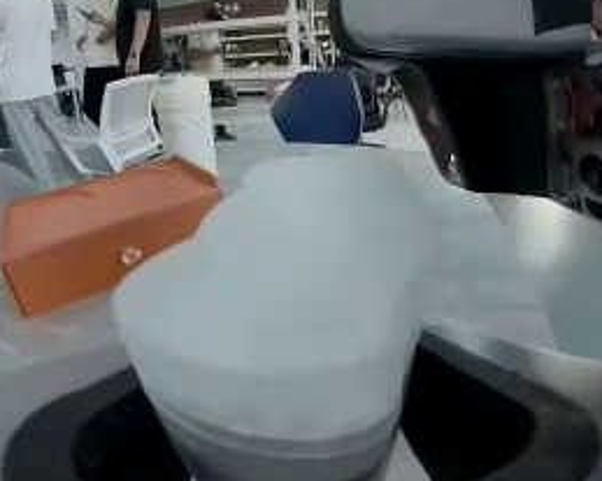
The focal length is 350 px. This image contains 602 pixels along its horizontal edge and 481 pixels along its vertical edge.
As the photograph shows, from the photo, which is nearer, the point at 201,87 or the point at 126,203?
the point at 126,203

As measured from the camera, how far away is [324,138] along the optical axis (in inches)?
57.37

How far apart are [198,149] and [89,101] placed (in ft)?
8.966

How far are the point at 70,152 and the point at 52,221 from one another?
6.378 feet

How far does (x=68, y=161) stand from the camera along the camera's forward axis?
1.931m

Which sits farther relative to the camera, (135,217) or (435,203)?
(435,203)

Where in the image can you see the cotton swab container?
(280, 356)

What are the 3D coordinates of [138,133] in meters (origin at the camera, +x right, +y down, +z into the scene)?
(-1.010, -0.627, 1.960)

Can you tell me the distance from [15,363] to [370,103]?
3.627m

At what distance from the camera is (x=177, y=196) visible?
1.245 ft

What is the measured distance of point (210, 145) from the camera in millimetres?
538

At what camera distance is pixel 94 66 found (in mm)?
2352

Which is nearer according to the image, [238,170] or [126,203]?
[126,203]

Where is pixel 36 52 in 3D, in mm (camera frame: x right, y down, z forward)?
(-1572, -1018, 1543)

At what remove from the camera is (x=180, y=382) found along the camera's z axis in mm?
85

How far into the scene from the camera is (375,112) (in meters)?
3.395

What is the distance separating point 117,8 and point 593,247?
3.355 meters

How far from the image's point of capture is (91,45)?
2.271 m
